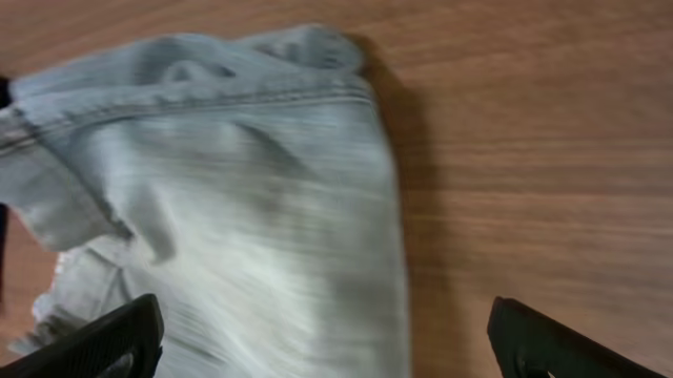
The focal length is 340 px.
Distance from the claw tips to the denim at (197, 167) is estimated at 0.094 metres.
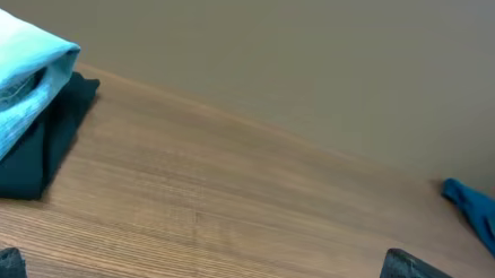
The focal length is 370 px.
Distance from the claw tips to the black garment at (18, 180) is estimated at 0.265 metres.
